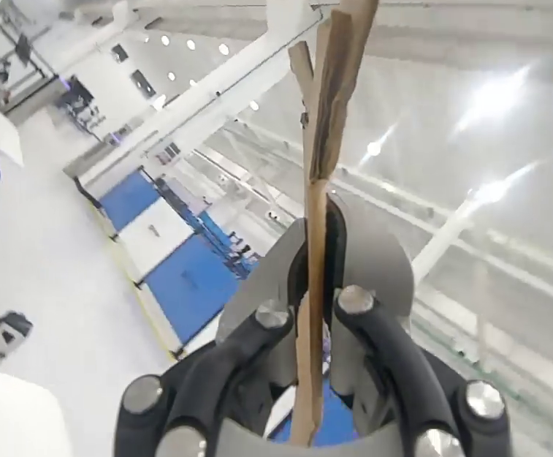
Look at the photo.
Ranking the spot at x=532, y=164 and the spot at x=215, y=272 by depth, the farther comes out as the spot at x=215, y=272.
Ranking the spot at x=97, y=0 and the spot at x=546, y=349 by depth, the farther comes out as the spot at x=97, y=0.
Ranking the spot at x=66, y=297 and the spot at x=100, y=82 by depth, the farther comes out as the spot at x=100, y=82.
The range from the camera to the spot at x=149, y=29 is 6.6 m.
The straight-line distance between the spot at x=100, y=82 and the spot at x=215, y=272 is 4.3 m.
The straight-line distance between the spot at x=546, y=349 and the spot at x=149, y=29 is 8.3 m.
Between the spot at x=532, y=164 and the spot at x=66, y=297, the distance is 4.8 m.
